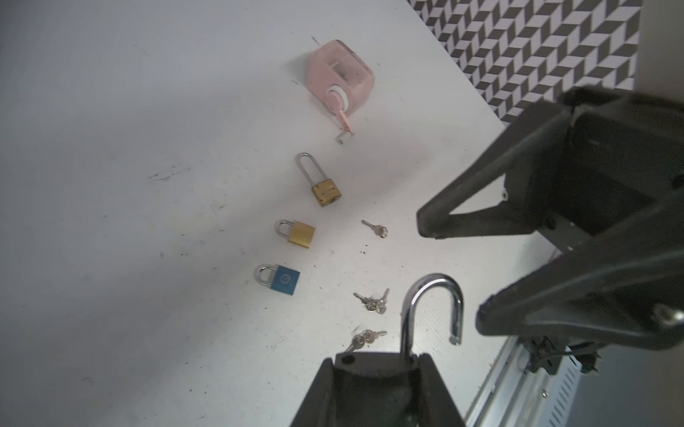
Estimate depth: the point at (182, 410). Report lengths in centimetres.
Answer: 19.9 centimetres
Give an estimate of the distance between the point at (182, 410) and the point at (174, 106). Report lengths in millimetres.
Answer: 298 millimetres
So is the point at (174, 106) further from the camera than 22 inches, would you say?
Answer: no
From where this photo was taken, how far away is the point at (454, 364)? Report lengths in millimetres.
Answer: 304 millimetres
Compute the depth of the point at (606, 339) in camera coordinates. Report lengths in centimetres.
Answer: 9.3 centimetres
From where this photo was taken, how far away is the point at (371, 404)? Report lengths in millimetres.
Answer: 80 millimetres
